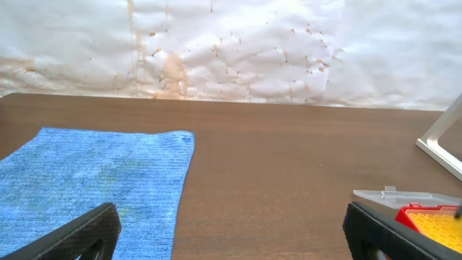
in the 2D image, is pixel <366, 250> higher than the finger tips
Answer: No.
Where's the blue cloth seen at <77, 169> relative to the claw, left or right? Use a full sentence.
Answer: Aligning the TCP with the blue cloth seen at <77, 169> requires a shift to the left.
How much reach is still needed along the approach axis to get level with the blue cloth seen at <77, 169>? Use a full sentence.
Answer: Ignoring sideways offset, the blue cloth seen at <77, 169> is ahead of the fingertips along the approach axis by 20.8 cm.
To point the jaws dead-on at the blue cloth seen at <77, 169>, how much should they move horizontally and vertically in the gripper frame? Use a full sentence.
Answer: It's 24.4 cm to the left and 13.9 cm down in the gripper's frame.
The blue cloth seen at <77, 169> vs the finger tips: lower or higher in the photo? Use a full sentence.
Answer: The blue cloth seen at <77, 169> is higher in the photo.
